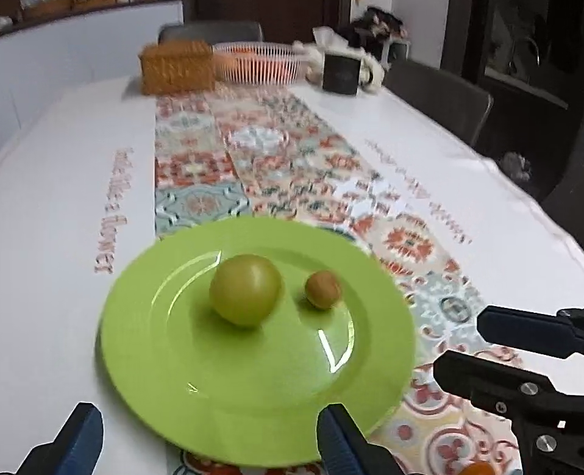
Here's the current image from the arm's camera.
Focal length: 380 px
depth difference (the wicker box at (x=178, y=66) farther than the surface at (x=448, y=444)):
52 centimetres.
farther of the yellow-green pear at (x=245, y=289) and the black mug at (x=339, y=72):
The black mug.
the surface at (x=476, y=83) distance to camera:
171 centimetres.
